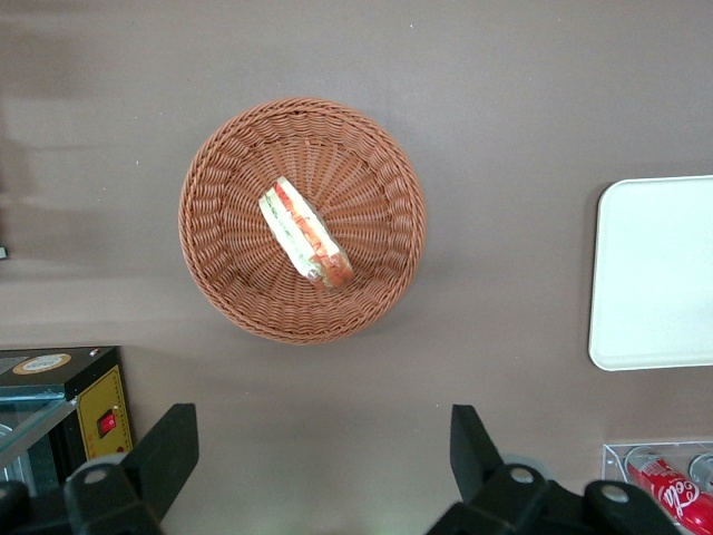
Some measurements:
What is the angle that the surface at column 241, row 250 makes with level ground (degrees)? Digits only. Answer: 13
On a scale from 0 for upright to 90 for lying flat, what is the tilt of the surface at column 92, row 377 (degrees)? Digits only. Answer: 2
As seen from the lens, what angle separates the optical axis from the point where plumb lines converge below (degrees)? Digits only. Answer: 12
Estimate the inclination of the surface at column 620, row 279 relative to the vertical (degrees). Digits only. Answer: 90
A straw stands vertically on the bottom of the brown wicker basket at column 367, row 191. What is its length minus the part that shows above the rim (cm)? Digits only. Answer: 5
